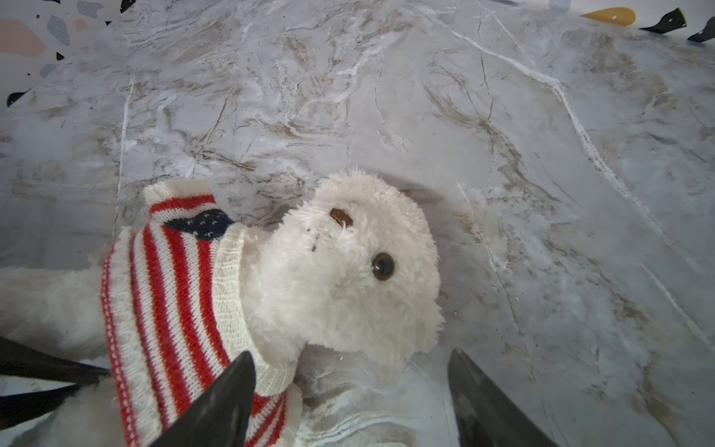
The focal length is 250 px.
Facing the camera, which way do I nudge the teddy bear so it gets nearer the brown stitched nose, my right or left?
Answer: Left.
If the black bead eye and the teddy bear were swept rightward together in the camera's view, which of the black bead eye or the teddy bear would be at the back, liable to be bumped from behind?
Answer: The teddy bear.
